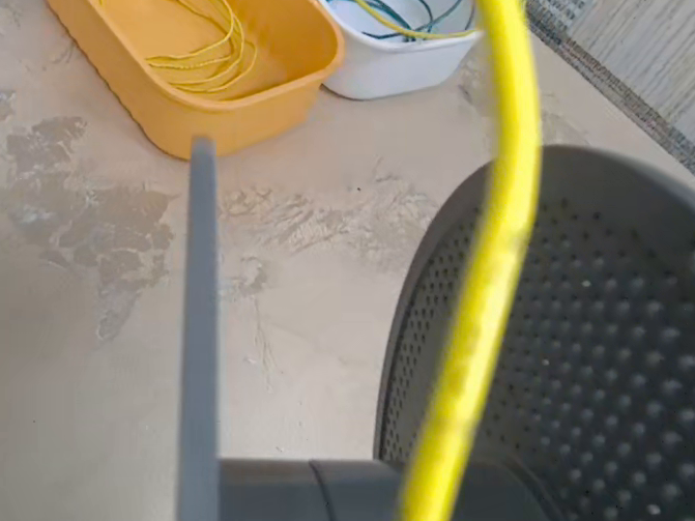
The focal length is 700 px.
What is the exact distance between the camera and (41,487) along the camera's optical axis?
0.332 metres

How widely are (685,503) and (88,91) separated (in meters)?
0.475

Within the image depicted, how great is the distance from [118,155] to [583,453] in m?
0.407

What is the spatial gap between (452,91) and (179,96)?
0.970 ft

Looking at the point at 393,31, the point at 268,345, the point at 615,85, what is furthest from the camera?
the point at 615,85

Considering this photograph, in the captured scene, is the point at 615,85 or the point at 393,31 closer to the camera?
the point at 393,31

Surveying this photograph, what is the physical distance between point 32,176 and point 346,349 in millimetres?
232

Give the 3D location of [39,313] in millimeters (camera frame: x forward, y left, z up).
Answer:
(382, 183, -29)

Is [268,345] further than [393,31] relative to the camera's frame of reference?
No

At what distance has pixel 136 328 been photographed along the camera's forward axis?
40.1 centimetres

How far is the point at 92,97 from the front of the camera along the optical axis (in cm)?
49.0

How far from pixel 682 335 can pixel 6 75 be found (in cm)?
48.5

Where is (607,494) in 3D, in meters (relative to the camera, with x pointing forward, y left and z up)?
(0.126, -0.041, -0.036)

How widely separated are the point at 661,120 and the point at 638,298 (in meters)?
0.703

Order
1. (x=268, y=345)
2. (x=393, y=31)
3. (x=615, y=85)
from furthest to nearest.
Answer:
(x=615, y=85) → (x=393, y=31) → (x=268, y=345)

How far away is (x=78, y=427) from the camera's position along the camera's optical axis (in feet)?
1.168

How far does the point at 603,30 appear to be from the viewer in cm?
77.2

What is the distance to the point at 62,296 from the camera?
1.290ft

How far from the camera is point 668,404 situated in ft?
0.387

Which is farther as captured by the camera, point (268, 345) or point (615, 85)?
point (615, 85)

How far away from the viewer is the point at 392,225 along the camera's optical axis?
0.528m

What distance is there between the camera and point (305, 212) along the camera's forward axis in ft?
1.652

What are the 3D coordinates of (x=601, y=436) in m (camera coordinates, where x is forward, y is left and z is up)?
(0.129, -0.041, -0.028)
